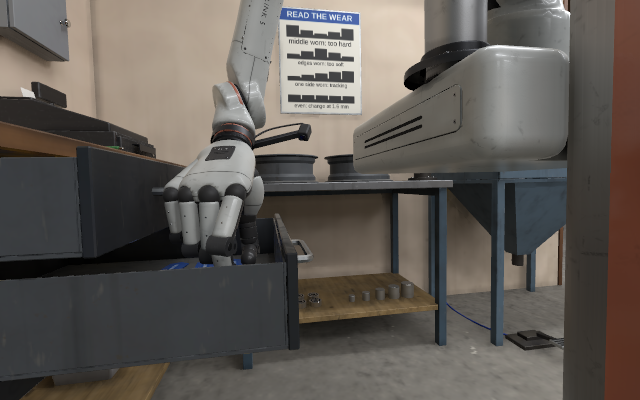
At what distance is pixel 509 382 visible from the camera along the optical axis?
1203mm

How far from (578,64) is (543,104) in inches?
1.59

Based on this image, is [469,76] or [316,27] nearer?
[469,76]

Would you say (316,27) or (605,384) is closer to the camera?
(605,384)

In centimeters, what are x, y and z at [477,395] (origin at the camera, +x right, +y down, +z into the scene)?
(58.3, 72.4, 113.4)

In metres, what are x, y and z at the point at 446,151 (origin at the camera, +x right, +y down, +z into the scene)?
(0.102, -0.039, 0.248)

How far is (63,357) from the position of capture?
0.286 m

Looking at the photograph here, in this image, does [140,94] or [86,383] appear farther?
[140,94]

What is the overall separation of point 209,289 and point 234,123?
0.871ft

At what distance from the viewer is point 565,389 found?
0.769ft

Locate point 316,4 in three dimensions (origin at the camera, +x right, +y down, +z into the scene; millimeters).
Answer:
(-22, -1206, 1889)

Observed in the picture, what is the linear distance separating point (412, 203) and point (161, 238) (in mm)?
1677

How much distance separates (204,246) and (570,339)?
0.345 metres

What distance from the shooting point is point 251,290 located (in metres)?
0.314

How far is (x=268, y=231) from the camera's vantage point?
0.753 metres

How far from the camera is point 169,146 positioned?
1781 millimetres

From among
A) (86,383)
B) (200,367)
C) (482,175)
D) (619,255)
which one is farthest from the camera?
(482,175)

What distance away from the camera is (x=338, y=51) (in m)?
1.918

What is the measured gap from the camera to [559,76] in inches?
8.29

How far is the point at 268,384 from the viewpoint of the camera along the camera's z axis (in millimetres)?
1221

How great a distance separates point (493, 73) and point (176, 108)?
74.48 inches

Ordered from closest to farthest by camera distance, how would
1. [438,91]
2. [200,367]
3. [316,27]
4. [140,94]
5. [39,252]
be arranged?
[438,91] < [39,252] < [200,367] < [140,94] < [316,27]

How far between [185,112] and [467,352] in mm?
1944
